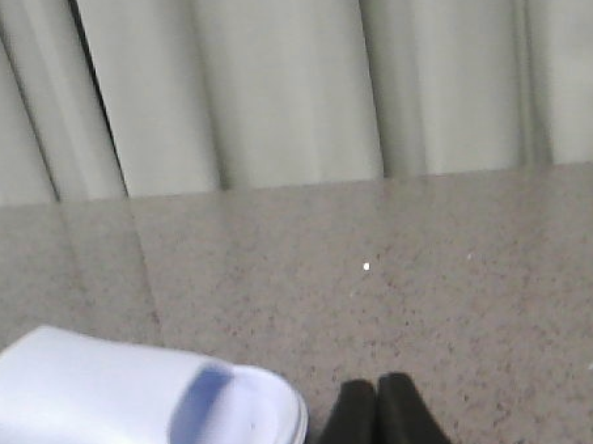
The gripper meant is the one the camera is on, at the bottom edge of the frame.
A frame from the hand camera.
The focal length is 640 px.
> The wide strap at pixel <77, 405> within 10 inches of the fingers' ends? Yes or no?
yes
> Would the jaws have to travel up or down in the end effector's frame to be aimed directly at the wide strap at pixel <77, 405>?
down
